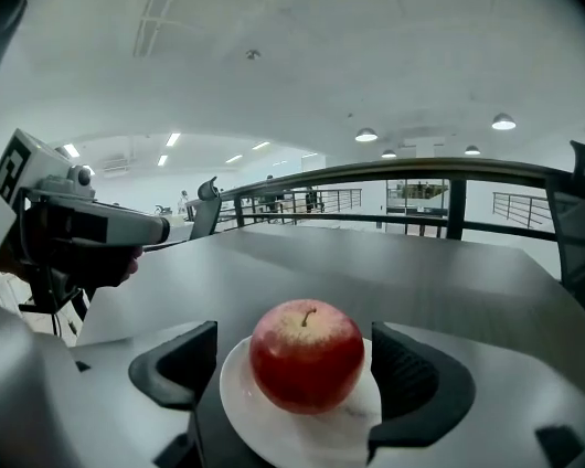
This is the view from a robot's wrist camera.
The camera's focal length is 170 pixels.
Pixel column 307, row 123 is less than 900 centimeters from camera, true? Yes
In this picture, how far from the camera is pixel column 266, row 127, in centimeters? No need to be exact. 324 centimeters
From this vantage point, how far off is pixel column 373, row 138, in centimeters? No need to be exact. 337 centimeters
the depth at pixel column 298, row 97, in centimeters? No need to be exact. 331 centimeters
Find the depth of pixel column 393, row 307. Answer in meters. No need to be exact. 0.20 meters
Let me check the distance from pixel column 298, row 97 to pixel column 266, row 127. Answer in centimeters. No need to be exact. 114 centimeters
